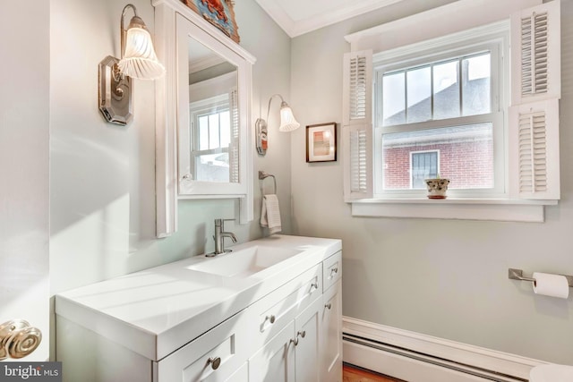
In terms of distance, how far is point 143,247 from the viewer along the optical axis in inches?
43.3

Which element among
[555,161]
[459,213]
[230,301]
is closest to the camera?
[230,301]

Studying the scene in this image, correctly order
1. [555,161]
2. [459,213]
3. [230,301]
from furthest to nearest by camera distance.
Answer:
[459,213]
[555,161]
[230,301]

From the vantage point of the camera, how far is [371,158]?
1806mm

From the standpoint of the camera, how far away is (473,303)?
158cm

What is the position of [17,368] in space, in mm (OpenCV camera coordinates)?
(-523, 345, 525)

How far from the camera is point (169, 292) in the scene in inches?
33.4

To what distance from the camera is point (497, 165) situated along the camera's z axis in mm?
1591

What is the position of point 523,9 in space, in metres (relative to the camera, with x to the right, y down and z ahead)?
(1.25, -0.96, 1.43)

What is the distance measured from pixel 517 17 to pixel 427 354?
6.51 feet

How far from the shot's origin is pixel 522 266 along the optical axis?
1468mm

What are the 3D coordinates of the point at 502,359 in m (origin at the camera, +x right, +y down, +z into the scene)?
(1.21, 0.94, 1.51)

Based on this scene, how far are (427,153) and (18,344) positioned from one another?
200 cm

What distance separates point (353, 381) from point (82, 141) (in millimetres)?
1974

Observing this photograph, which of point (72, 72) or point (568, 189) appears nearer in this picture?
point (72, 72)

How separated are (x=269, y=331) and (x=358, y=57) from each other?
1.74 meters

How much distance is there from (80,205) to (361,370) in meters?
1.92

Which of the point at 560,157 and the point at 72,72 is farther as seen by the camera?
the point at 560,157

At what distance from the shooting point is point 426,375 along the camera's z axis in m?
1.66

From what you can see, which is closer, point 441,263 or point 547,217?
point 547,217

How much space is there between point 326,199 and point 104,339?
1559mm

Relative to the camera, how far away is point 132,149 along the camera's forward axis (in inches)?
41.8

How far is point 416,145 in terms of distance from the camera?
5.98ft
